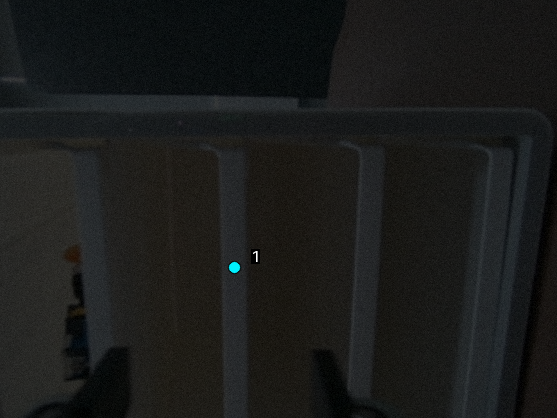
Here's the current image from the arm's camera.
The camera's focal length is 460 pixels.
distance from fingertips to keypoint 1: 6.6 cm
